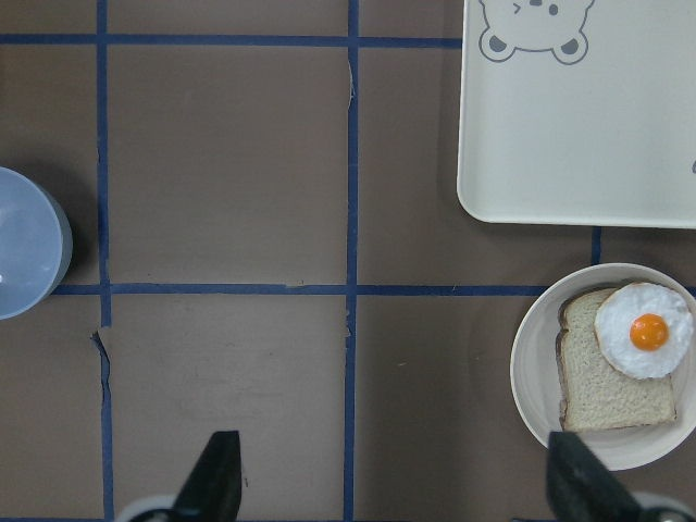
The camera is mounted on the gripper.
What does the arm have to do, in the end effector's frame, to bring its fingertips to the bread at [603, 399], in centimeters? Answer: right: 22.6 centimeters, down: 10.9 centimeters, forward: 31.3 centimeters
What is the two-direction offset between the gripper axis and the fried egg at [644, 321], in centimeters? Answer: right: 25.9 centimeters, down: 3.2 centimeters
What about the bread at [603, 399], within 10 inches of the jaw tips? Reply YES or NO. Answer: NO
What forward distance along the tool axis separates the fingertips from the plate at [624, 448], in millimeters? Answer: 316 millimeters
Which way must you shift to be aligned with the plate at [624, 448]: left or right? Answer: right
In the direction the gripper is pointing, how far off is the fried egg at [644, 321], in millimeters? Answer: 310 millimeters
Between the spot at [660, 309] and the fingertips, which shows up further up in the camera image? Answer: the spot at [660, 309]
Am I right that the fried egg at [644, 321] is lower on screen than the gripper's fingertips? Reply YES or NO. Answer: NO
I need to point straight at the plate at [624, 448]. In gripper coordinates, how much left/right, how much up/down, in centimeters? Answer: right: 25.2 centimeters, down: 16.0 centimeters
